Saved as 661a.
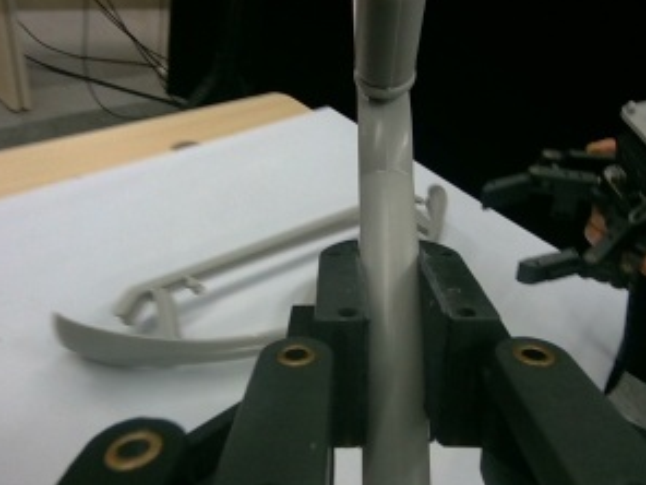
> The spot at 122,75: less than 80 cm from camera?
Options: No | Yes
No
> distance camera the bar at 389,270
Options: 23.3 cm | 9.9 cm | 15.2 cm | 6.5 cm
9.9 cm
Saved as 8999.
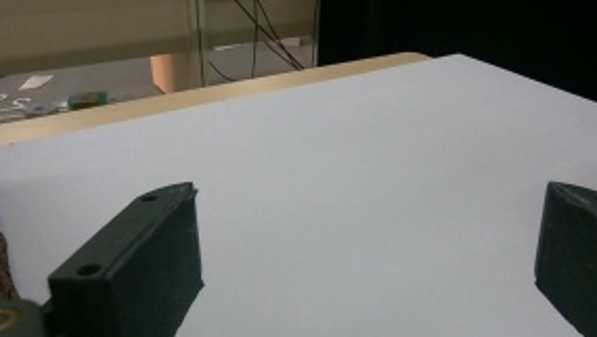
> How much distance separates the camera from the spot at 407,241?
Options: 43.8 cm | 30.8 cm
30.8 cm
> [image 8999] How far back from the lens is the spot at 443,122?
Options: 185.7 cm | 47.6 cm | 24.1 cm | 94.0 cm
47.6 cm
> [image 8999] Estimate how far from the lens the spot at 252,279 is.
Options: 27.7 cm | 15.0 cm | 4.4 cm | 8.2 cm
27.7 cm
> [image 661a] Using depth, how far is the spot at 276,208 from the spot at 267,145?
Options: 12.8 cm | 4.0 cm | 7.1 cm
12.8 cm
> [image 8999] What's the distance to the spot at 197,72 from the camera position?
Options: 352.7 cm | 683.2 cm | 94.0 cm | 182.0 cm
182.0 cm
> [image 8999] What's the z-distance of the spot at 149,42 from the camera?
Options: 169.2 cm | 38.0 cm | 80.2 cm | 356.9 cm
169.2 cm
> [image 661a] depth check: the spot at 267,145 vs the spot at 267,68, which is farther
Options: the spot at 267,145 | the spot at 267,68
the spot at 267,68
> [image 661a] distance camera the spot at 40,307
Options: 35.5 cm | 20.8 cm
35.5 cm
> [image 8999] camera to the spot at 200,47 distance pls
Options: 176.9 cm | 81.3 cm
176.9 cm
